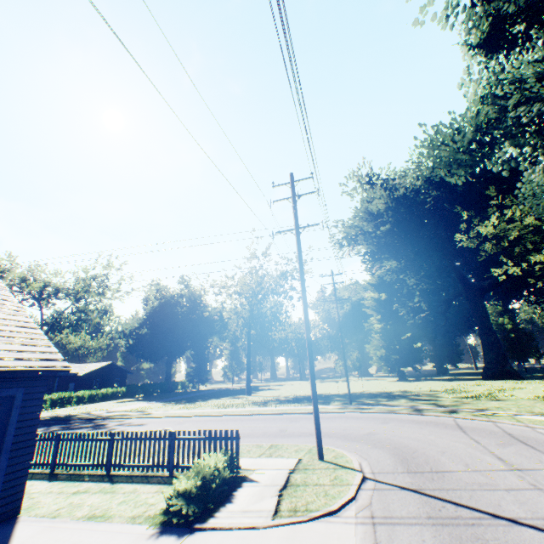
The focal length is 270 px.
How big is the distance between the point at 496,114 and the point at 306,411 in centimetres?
2398

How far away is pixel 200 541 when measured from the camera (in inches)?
207

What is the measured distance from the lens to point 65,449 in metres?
10.3

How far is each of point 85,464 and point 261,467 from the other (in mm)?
6558

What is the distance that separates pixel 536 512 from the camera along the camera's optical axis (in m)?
5.49

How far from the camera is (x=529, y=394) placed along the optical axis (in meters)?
21.8

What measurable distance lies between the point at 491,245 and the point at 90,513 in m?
34.0

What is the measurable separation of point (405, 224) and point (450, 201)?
6701 millimetres

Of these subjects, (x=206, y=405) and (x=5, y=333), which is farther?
(x=206, y=405)

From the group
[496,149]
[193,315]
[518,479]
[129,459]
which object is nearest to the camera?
[518,479]

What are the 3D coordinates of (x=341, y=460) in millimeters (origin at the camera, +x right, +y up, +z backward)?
(2304, -6262, -9047)

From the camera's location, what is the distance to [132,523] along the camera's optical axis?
6133 mm

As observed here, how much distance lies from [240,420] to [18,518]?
43.6ft

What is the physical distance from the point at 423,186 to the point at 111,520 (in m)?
44.5

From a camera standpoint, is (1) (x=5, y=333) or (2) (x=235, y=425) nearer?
(1) (x=5, y=333)

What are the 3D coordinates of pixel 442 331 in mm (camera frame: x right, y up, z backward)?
(38631, -13584, -61656)

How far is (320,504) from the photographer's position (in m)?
6.20

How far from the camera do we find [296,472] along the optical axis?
27.1 ft

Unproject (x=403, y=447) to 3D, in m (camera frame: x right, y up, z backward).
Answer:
(4.95, -6.62, -10.26)

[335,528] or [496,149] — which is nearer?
[335,528]

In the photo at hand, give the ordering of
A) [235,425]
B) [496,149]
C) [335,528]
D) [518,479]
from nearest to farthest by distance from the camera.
[335,528] < [518,479] < [235,425] < [496,149]

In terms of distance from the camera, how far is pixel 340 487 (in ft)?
23.0

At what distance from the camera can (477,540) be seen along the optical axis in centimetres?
478
